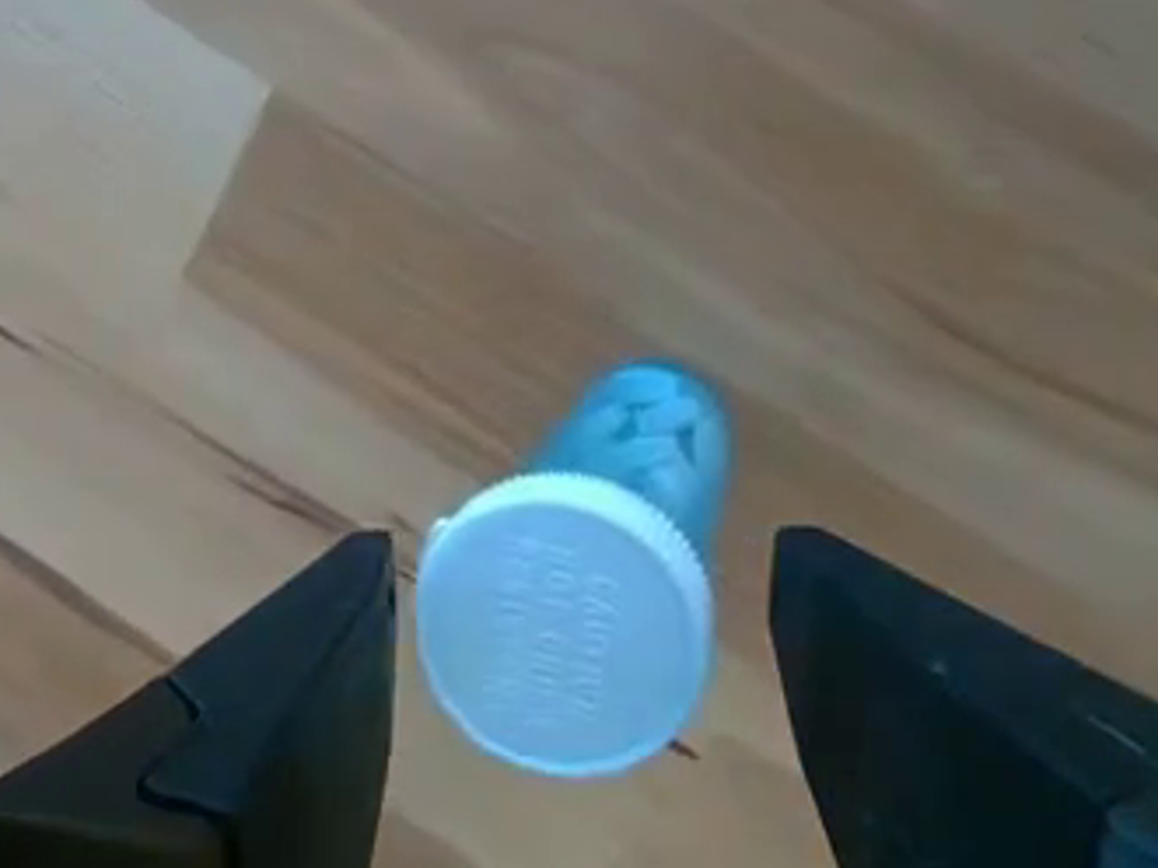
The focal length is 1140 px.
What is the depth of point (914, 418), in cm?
14.6
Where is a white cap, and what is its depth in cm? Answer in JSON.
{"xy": [561, 575], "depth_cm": 9.4}
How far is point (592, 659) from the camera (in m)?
0.095
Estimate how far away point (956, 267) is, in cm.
14.1
